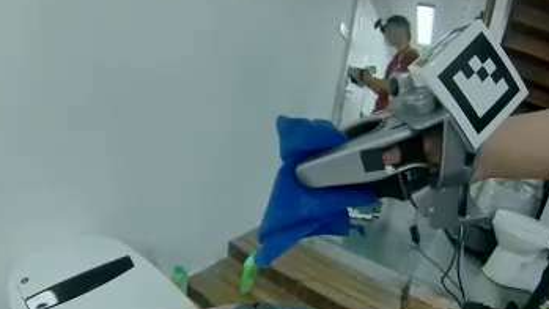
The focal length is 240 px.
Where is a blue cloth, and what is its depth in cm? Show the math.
Location: (299, 210)
Opposite edges: (273, 190), (363, 205)
Apparent span = √((363 − 273)² + (205 − 190)²) = 91 px
Physical span ≈ 8.5 cm
Distance from the camera = focal length × physical span / apparent span = 240 × 8.5 / 91 = 22.4 cm
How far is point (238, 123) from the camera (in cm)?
116.3
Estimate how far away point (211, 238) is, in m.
1.275
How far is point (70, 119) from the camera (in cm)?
56.8
